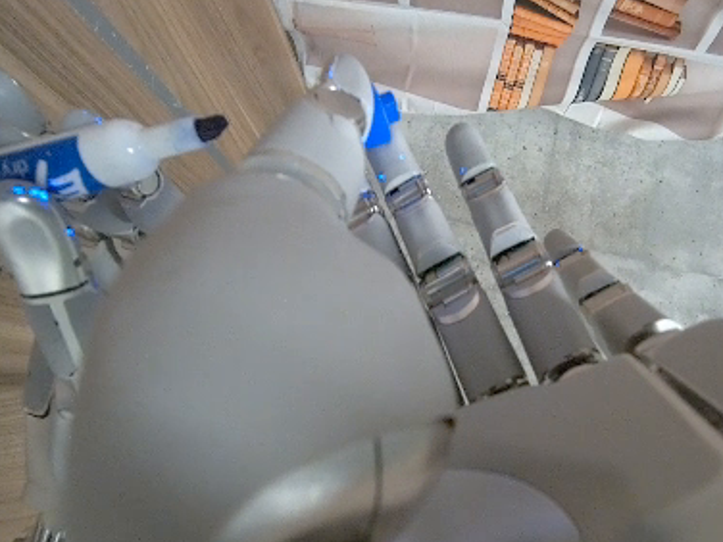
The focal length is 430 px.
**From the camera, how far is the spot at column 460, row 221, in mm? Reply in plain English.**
From the lens, the spot at column 460, row 221 is about 864 millimetres away.

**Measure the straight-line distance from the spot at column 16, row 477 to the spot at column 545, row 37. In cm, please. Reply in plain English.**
A straight line from the spot at column 16, row 477 to the spot at column 545, row 37 would be 80.6 centimetres long.

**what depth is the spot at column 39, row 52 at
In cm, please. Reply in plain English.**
The range from the camera to the spot at column 39, row 52 is 39.8 centimetres.

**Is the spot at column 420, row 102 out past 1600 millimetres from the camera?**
no

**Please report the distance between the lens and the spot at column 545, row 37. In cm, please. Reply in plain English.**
The spot at column 545, row 37 is at a depth of 64.4 centimetres.

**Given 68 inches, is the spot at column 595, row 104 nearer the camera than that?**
yes

